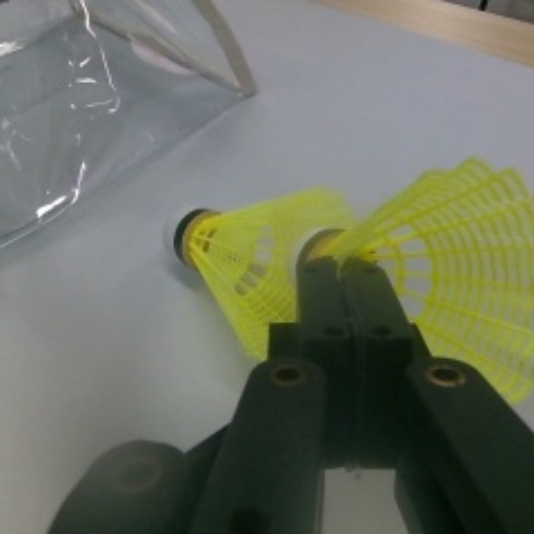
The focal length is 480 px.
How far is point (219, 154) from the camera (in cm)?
26.6
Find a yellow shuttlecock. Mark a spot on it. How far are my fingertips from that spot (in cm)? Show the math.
Where the fingertips would meet: pixel (330, 303), depth ≈ 11.2 cm
Yellow shuttlecock: pixel (239, 245), depth ≈ 18.4 cm
Ahead = object depth - fingertip depth = 18.4 - 11.2 = 7.2 cm
Right of the fingertips ≈ -2.9 cm
Down from the fingertips ≈ -1.7 cm
Straight-line distance = √(ahead² + right² + down²) = √(7.2² + (-2.9)² + (-1.7)²) = 7.9 cm
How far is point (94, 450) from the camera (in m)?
0.17
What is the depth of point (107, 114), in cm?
29.5
